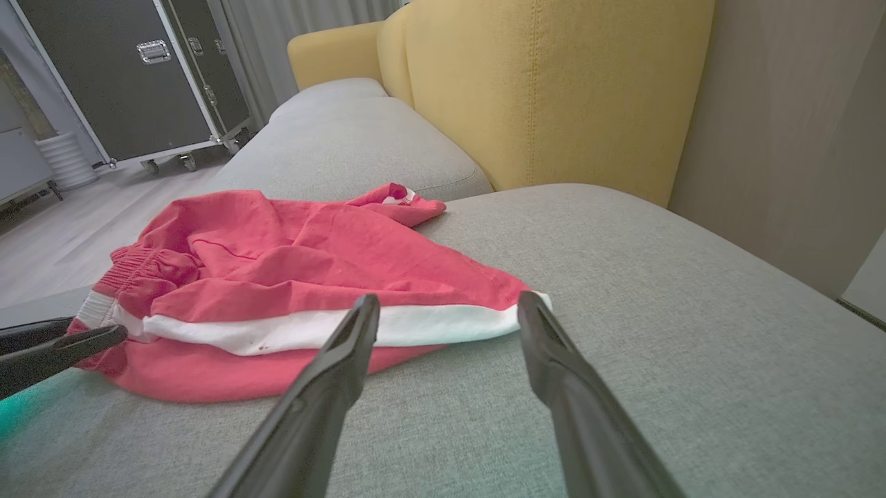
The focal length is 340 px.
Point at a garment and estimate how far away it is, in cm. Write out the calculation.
Location: (238, 281)
Edge pixels: (75, 319), (469, 259)
Size in the image = √((469 - 75)² + (319 - 259)²) = 399 px
Physical size ≈ 23.6 cm
Distance from the camera = focal length × physical size / size in the image = 340 × 23.6 / 399 = 20.1 cm
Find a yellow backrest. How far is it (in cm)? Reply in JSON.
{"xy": [552, 81], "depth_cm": 46.0}
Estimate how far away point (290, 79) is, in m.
2.94
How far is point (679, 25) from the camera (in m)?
0.44
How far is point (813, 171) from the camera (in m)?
0.42
